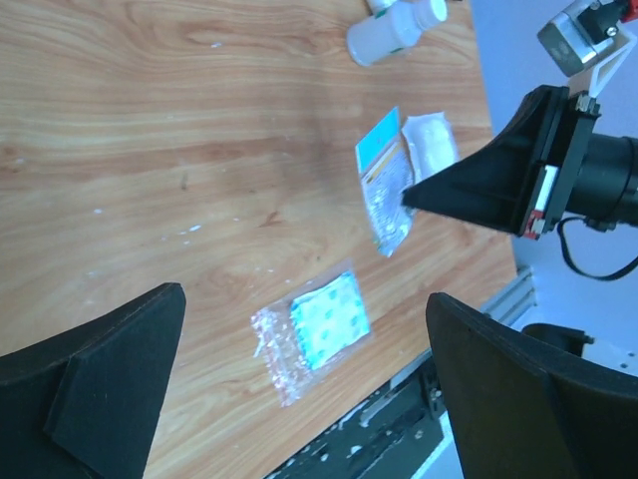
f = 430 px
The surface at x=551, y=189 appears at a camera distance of 28.3 centimetres.
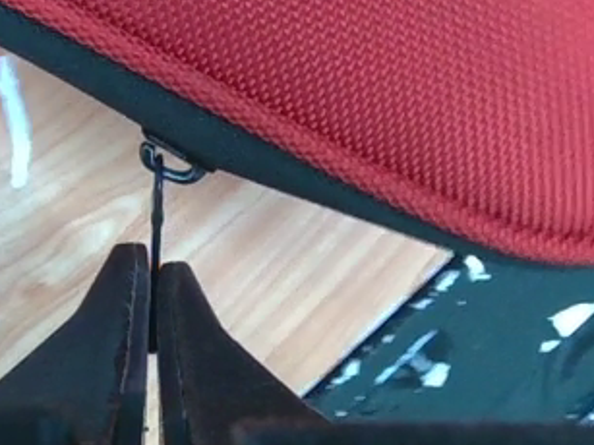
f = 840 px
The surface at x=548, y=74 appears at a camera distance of 11.9 centimetres.
